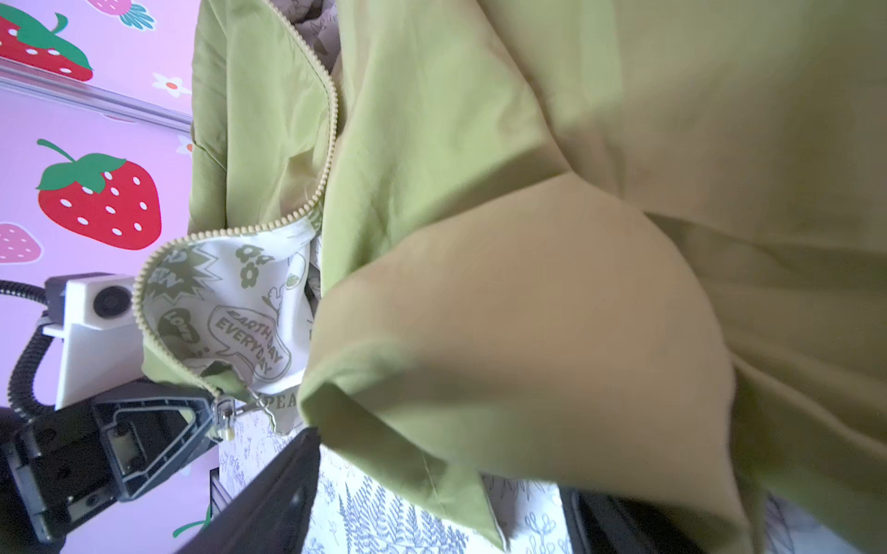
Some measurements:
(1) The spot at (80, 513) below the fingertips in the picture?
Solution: Yes
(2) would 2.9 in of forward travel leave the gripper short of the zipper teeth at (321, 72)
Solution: Yes
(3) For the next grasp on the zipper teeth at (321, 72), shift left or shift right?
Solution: Left
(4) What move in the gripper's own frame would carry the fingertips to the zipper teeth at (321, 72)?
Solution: Left: 2.7 in, then up: 4.1 in, then forward: 6.4 in
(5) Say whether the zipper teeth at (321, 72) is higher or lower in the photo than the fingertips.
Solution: Higher
